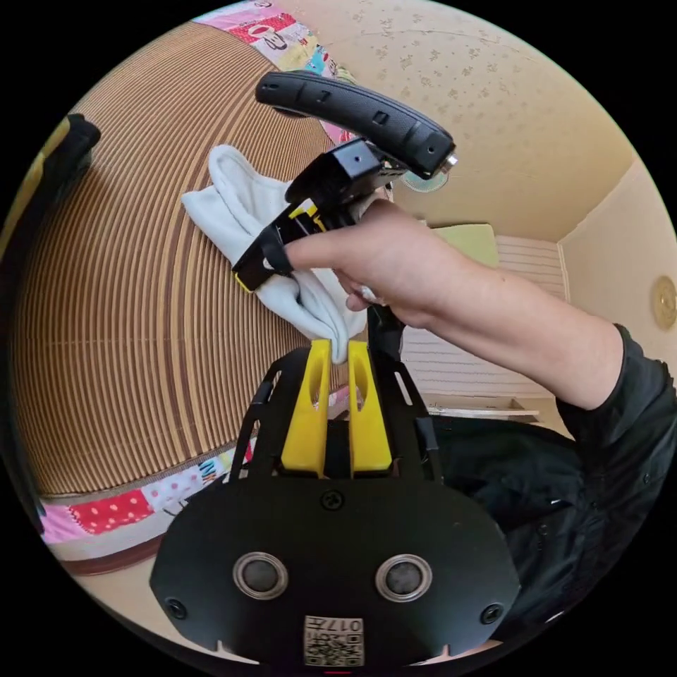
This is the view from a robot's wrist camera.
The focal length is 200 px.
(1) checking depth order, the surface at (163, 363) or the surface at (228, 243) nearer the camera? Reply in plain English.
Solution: The surface at (163, 363) is the nearer one.
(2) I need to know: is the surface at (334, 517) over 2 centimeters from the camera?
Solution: Yep
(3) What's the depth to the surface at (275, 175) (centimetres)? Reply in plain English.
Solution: I'd estimate 21.9 centimeters.
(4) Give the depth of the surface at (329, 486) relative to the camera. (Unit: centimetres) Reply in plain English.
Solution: 4.9 centimeters.
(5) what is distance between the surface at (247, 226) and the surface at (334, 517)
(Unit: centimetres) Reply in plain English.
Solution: About 21.9 centimeters.
